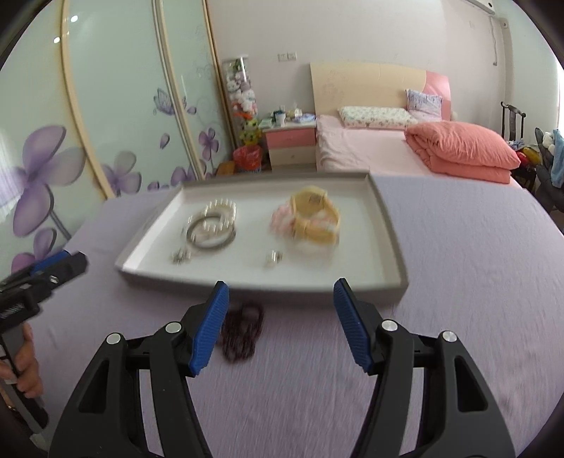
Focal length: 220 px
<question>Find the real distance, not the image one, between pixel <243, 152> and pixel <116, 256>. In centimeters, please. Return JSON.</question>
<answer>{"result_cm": 178.1}</answer>
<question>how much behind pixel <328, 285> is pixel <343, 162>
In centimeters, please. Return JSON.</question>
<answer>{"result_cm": 88.6}</answer>
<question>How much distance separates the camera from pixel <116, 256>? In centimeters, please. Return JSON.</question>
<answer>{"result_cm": 28.1}</answer>
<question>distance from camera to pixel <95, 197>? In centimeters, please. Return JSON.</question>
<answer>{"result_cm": 63.0}</answer>
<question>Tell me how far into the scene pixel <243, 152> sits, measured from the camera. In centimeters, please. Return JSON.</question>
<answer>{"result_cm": 189.7}</answer>
